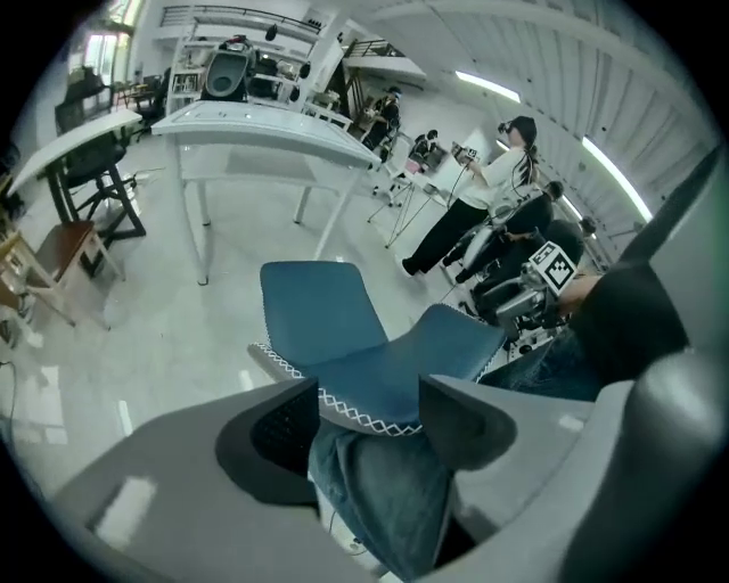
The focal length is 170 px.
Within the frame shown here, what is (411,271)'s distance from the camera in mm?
1607

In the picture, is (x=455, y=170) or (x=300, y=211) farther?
(x=455, y=170)

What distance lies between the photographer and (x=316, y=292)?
557mm

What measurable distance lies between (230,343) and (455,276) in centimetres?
250.2

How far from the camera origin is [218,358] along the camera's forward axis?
626 millimetres

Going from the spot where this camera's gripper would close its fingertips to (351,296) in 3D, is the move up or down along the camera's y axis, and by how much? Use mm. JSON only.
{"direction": "up", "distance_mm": 49}

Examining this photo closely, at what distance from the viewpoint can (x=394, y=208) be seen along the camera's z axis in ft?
8.000

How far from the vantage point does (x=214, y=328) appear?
2.218ft

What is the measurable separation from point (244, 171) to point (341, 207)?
1.501 feet

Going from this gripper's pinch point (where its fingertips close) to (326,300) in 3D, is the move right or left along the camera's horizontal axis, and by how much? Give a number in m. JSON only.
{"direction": "left", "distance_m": 0.142}

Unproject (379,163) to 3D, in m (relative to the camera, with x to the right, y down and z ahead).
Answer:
(0.056, -0.559, 0.623)

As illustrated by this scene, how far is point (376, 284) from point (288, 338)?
1020mm

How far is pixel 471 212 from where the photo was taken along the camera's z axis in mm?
1068

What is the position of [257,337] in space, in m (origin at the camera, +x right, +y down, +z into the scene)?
(-0.546, 0.213, 0.771)

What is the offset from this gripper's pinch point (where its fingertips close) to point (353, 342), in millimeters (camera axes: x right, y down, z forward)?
(-49, 93, 415)

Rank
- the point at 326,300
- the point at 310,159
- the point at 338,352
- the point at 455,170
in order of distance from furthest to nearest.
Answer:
the point at 455,170 > the point at 310,159 > the point at 326,300 > the point at 338,352

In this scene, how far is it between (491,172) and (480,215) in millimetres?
320

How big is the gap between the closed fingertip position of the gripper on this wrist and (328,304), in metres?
0.468

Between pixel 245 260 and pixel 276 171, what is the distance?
0.591 metres

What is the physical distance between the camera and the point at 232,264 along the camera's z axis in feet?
2.869

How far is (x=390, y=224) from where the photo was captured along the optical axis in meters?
2.076

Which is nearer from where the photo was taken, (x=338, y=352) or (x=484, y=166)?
(x=338, y=352)

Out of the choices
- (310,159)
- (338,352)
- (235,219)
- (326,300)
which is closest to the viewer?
(338,352)

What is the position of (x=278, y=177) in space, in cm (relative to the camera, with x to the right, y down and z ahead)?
(-35.7, -48.1, 57.4)

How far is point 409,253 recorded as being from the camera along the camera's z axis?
1.927 meters

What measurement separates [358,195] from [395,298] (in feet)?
5.219

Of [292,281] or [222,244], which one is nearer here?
[292,281]
